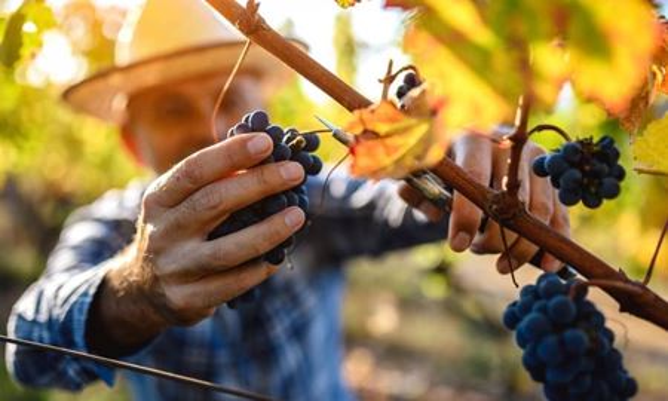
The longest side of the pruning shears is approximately 0.186 m.
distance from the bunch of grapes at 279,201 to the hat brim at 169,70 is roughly 1.091 m
